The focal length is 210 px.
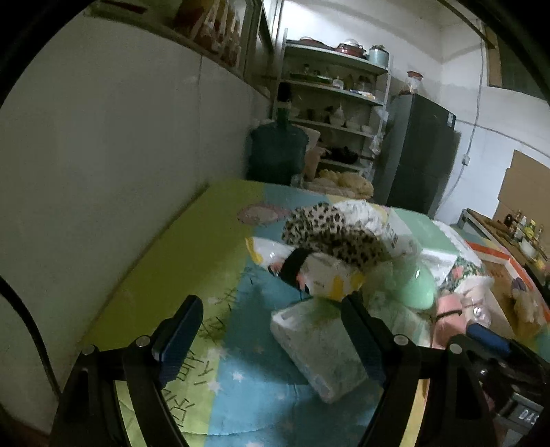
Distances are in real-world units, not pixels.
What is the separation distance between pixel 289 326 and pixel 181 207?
0.27m

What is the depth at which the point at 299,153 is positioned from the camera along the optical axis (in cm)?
90.7

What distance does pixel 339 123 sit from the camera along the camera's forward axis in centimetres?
164.6

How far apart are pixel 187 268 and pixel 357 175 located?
1263 millimetres

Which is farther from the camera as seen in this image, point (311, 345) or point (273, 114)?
point (273, 114)

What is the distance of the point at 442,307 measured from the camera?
12.7 cm

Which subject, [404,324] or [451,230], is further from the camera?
[451,230]

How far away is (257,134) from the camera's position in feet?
2.79

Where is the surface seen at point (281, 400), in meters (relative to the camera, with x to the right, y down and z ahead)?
(0.006, 0.108, 0.111)

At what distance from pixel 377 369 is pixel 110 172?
236 mm

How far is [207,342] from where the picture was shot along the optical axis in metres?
0.14

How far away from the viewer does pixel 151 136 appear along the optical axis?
0.20 m

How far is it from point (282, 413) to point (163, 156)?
11.82 inches

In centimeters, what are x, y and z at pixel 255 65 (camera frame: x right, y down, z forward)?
(-12.4, -121.9, 109.3)

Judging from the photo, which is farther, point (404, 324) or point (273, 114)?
point (273, 114)

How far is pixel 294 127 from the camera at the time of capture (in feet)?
2.84

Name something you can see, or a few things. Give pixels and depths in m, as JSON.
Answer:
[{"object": "dark fridge", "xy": [416, 151], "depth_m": 1.494}, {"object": "wrapped tissue pack", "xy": [320, 347], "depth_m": 0.121}, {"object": "leopard-print cloth", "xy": [330, 230], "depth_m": 0.207}, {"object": "colourful play mat", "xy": [193, 254], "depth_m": 0.226}, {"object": "wall", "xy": [103, 155], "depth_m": 0.129}, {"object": "yellow-white packet", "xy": [323, 275], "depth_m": 0.158}]

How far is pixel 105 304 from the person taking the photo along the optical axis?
0.484ft
